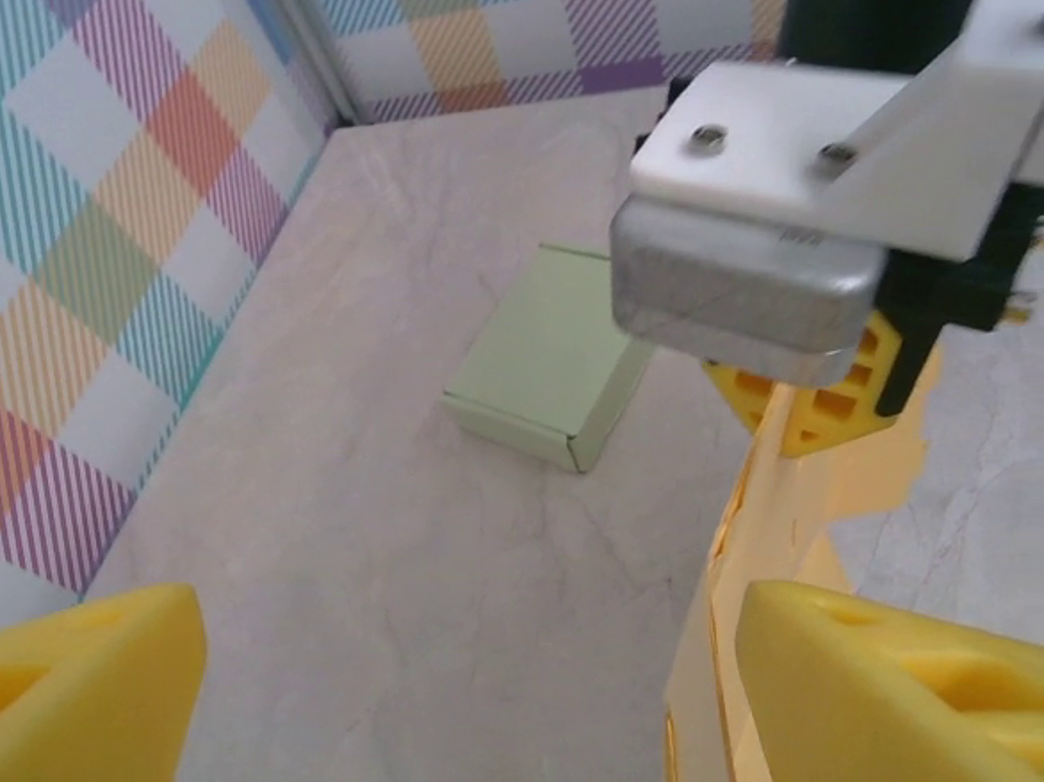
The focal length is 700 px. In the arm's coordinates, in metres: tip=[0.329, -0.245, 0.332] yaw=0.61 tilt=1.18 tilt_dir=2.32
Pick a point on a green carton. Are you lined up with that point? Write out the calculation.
Green carton: at (549, 355)
Going straight down, the gripper lands: below the image
Error right in the image: about -0.033 m
Error up in the image: about 0.269 m
Image right, in the arm's axes = (cos(yaw), sin(yaw)) = (cos(0.61), sin(0.61)) = (0.820, 0.573)
Image up, in the arm's axes = (-sin(yaw), cos(yaw)) = (-0.573, 0.820)
Move = error right * image right + error up * image up = -0.033 * (0.820, 0.573) + 0.269 * (-0.573, 0.820) = (-0.181, 0.202) m
Target = tip + move = (0.329, -0.245) + (-0.181, 0.202) = (0.148, -0.043) m
Length of the move = sqrt((-0.181)^2 + 0.202^2) = 0.271 m
Lined up (within 0.02 m)? 0.271 >= 0.02, so no
